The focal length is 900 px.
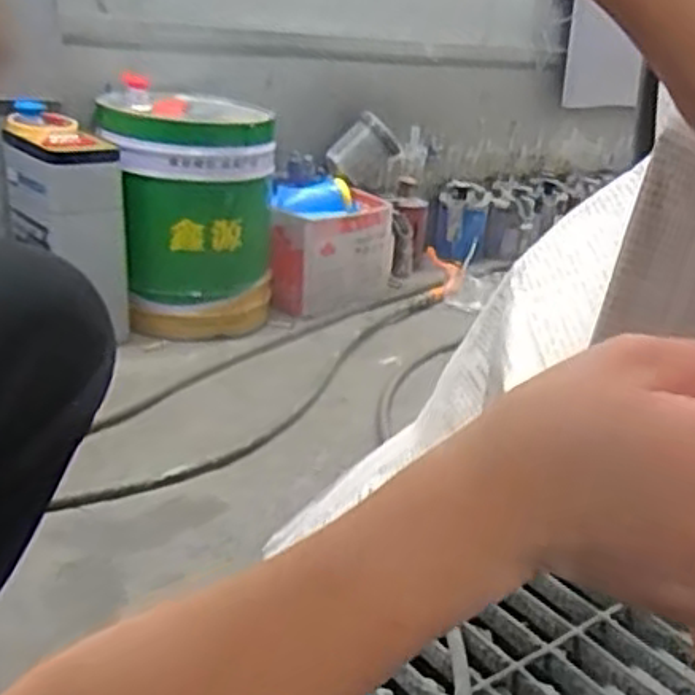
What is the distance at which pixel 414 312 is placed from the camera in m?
1.742

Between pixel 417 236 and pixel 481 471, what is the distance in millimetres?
1616

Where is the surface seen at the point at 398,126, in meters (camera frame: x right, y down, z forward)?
(0.119, -0.465, 1.962)

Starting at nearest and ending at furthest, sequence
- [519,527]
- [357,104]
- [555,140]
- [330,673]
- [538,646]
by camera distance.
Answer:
[519,527], [330,673], [538,646], [357,104], [555,140]

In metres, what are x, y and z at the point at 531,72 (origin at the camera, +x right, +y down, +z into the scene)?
(0.439, -0.640, 2.114)

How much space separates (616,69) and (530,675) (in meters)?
1.655

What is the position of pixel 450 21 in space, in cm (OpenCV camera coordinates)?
(22.6, -67.6, 192.4)

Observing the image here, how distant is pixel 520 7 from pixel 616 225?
5.386 feet

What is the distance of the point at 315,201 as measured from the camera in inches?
69.93

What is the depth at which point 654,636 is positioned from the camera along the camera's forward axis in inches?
34.33

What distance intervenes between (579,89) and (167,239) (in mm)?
1177

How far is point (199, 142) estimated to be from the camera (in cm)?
145.1

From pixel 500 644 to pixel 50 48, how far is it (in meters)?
1.182

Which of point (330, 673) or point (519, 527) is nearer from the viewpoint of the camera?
point (519, 527)

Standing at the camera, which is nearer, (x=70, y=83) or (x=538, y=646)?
(x=538, y=646)

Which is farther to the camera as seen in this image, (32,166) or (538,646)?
(32,166)

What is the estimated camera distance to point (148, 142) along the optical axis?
56.65 inches

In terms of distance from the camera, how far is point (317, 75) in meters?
1.823

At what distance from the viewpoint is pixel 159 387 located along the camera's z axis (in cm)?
138.9

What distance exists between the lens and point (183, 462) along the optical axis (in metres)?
1.180

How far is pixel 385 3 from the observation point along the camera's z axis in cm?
183.8

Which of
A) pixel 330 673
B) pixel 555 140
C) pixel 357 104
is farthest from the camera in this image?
pixel 555 140

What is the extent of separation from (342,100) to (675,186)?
5.131ft
